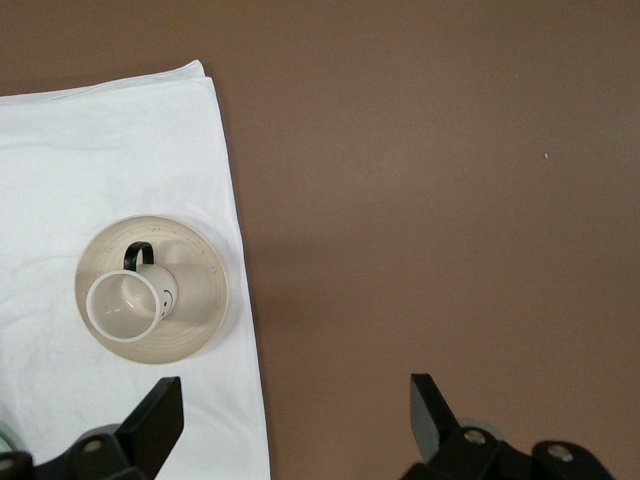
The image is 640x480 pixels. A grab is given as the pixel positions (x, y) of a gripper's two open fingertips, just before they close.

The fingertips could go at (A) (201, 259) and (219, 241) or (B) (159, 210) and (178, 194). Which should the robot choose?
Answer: A

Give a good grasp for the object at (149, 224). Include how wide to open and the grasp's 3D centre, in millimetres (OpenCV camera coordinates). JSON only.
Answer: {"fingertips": [[203, 309], [231, 317]], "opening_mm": 44, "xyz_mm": [-160, 110, 591]}

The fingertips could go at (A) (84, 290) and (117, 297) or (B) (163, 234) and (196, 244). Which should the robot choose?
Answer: A

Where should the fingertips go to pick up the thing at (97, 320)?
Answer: [[100, 261], [126, 287]]

